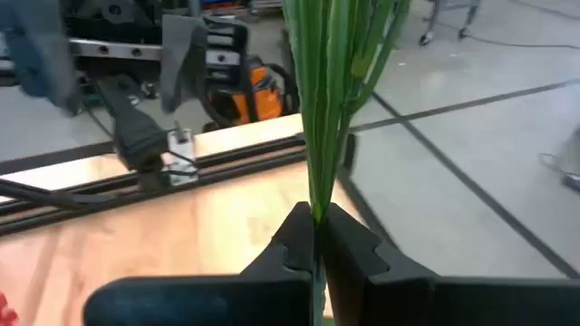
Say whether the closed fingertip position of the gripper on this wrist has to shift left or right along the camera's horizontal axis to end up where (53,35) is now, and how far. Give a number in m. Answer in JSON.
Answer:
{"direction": "left", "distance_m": 0.143}

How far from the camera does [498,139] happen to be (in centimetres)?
211.6

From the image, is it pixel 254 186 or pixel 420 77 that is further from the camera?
pixel 420 77

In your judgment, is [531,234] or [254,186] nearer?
[254,186]

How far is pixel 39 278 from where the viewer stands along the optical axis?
47.1 centimetres

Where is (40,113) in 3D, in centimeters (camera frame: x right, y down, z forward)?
(-198.1, -40.4, 228.1)

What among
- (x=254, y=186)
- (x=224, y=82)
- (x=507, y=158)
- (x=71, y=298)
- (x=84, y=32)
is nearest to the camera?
(x=84, y=32)

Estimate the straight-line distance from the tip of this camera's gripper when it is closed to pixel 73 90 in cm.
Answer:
14.0

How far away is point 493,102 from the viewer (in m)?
2.48

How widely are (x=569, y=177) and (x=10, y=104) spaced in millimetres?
4134

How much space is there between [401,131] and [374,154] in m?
0.37

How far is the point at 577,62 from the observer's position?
296.6cm

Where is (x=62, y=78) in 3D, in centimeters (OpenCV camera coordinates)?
(-11.9, -4.5, 15.0)

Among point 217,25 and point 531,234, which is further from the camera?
point 531,234

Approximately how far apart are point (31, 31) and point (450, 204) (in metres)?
1.90

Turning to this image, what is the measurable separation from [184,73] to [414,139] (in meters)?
2.17

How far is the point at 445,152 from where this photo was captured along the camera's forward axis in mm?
2013

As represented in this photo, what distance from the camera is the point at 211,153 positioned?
670 millimetres

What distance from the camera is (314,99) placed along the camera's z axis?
0.08 meters

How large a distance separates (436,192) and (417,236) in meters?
0.38

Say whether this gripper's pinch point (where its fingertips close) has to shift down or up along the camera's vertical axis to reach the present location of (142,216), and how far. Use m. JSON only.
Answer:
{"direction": "down", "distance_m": 0.083}

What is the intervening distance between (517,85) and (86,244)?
3382mm

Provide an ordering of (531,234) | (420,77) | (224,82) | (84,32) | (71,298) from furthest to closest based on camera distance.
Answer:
(420,77) → (531,234) → (71,298) → (224,82) → (84,32)

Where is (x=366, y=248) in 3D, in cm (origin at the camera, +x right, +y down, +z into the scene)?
(1.8, 2.0, 6.9)

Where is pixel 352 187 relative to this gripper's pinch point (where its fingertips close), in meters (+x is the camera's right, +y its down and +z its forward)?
(0.116, 0.029, 0.482)

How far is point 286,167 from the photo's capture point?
0.66m

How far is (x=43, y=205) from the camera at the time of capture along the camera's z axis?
20.42 inches
